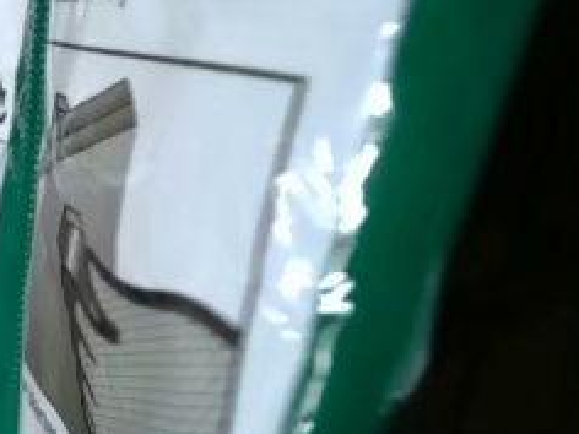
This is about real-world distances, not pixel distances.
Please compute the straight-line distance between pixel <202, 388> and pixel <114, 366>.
13 mm or so.
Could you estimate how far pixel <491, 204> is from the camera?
Roughly 125 mm from the viewpoint.
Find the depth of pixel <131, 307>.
Depth: 71 mm.
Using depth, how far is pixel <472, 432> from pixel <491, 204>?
Roughly 34 mm in a straight line.
